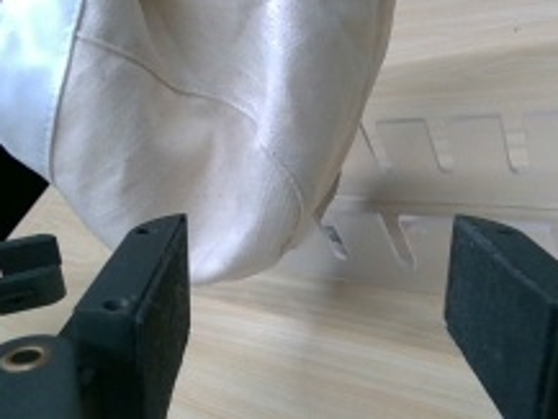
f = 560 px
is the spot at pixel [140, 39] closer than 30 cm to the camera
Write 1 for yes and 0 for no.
1
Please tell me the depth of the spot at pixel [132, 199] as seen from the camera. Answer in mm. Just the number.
194
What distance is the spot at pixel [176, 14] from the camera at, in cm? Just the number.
19.4
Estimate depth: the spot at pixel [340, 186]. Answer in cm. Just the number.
38.0
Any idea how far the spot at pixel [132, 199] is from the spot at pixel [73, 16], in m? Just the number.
0.061
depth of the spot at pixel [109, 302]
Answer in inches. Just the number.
2.9
